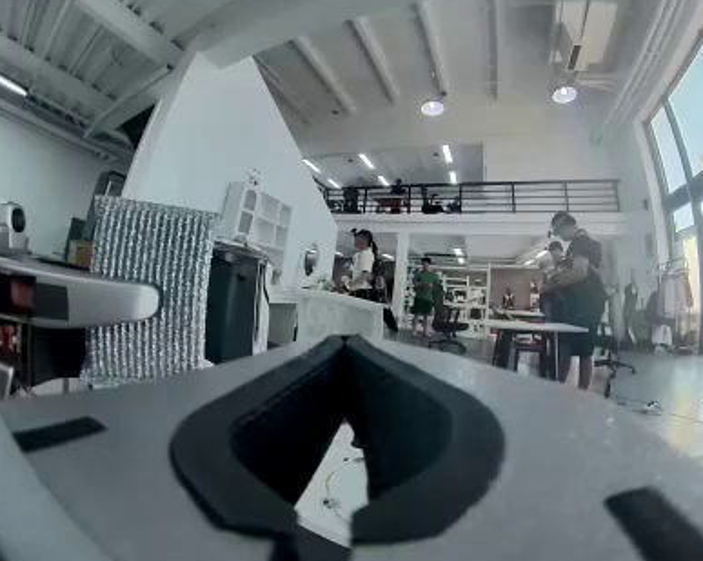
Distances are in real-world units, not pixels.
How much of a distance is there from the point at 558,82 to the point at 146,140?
6.63 m

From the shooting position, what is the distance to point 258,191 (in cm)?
307.1

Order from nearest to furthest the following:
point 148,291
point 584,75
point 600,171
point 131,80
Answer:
1. point 148,291
2. point 131,80
3. point 584,75
4. point 600,171

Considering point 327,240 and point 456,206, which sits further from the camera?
point 456,206

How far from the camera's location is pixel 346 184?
22.854 feet

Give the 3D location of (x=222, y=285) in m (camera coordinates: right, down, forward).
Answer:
(-0.757, 0.058, 1.559)

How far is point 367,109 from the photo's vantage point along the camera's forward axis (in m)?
5.97

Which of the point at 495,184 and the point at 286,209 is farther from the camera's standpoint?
the point at 495,184

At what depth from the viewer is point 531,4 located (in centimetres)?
233.3

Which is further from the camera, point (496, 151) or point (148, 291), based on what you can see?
point (496, 151)

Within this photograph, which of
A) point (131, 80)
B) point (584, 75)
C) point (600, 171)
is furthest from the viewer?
point (600, 171)

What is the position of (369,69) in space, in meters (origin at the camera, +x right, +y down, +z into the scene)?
(0.405, -4.355, 4.580)

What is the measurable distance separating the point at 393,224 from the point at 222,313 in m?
5.12

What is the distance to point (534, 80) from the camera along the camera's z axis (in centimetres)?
399.5

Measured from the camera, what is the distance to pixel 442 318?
15.405ft

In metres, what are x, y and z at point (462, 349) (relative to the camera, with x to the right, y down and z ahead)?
(1.762, 1.166, 4.384)

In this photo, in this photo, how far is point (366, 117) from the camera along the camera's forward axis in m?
5.98

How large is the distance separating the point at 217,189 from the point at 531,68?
19.690 ft

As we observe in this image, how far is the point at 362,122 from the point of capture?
6025 mm

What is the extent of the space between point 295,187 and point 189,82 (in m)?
2.43

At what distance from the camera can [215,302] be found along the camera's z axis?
1561 mm

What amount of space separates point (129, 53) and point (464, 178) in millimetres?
6423

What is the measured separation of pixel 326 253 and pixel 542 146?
205.30 inches
